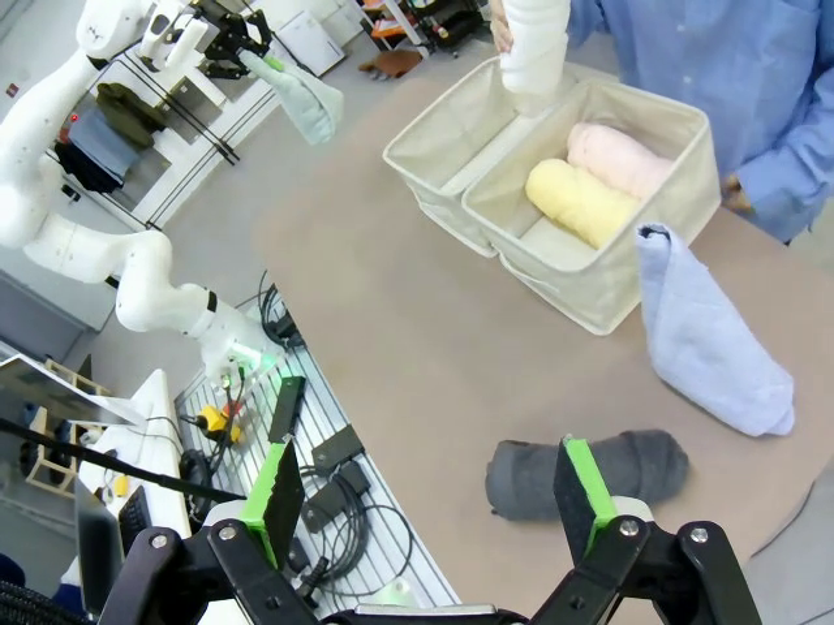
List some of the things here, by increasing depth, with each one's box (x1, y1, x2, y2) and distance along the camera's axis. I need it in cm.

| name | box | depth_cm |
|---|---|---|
| dark gray rolled towel | [486, 430, 689, 521] | 39.6 |
| light blue towel | [637, 224, 795, 436] | 40.0 |
| beige fabric storage bin | [463, 79, 721, 335] | 49.1 |
| pink rolled towel | [567, 122, 674, 199] | 57.9 |
| yellow rolled towel | [525, 159, 640, 249] | 59.5 |
| light blue towel | [238, 51, 344, 145] | 66.6 |
| computer monitor | [74, 479, 124, 616] | 78.6 |
| beige fabric storage bin | [383, 57, 543, 257] | 79.2 |
| computer monitor | [0, 354, 145, 431] | 81.7 |
| light blue towel | [69, 108, 139, 182] | 307.1 |
| dark green garment | [96, 83, 167, 150] | 316.6 |

